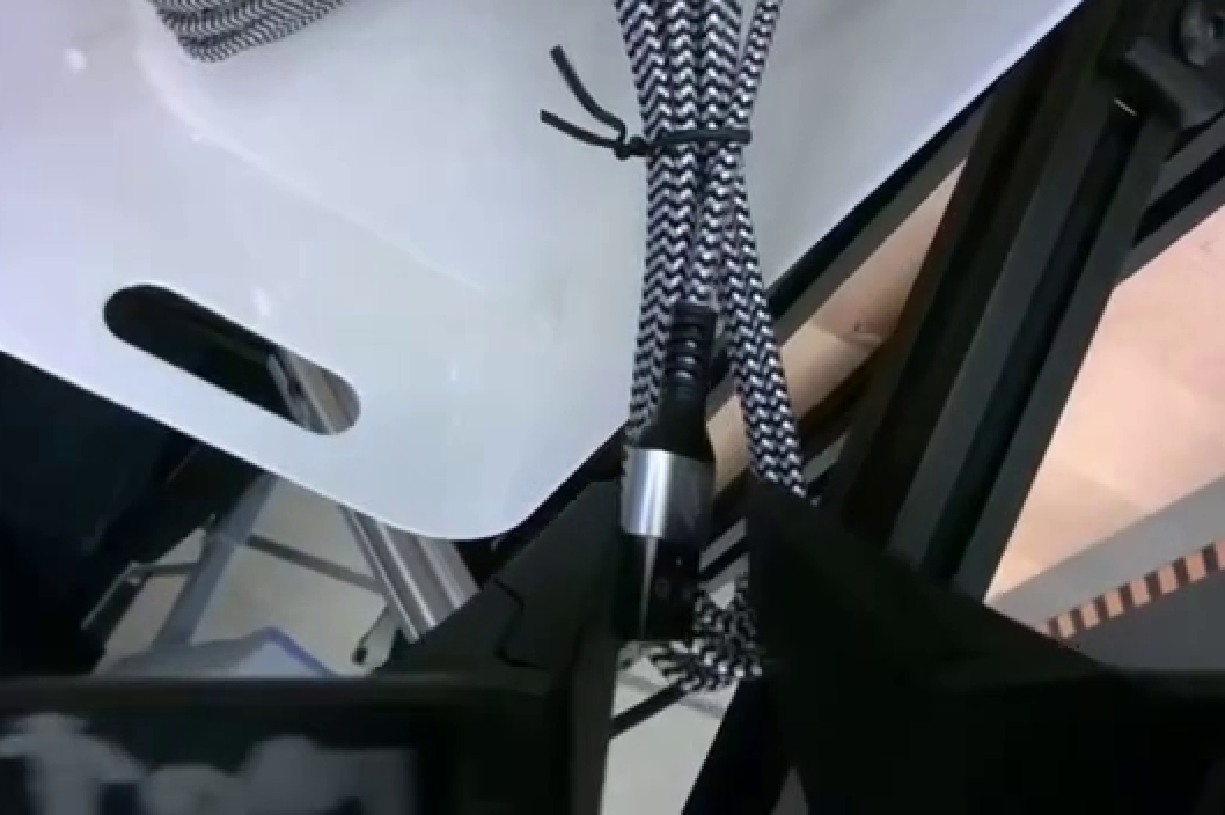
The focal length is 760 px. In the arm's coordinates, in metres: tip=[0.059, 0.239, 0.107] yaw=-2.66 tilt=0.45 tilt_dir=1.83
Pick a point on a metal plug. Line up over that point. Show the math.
Metal plug: pixel (656, 482)
Spot straight below the gripper: (702, 520)
Offset right in the image ~ -0.006 m
Offset up in the image ~ 0.014 m
Image right, in the arm's axes = (cos(yaw), sin(yaw)) = (cos(-2.66), sin(-2.66)) = (-0.886, -0.463)
Image up, in the arm's axes = (-sin(yaw), cos(yaw)) = (0.463, -0.886)
Move = offset right * image right + offset up * image up = -0.006 * (-0.886, -0.463) + 0.014 * (0.463, -0.886) = (0.012, -0.010) m
Target = tip + move = (0.059, 0.239) + (0.012, -0.010) = (0.071, 0.229) m
Length of the move = sqrt(0.012**2 + (-0.010)**2) = 0.016 m
Lined up to begin with (within 0.02 m)? 0.016 < 0.02, so yes
